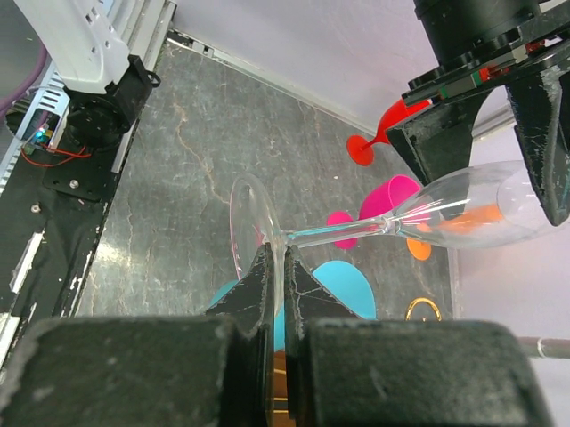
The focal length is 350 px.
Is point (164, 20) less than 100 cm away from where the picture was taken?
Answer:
yes
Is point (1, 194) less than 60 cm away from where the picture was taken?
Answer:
yes
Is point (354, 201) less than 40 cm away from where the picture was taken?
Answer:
no
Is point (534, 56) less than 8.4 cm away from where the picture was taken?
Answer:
no
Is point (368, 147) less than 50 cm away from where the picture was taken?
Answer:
no
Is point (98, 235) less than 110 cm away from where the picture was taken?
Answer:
yes
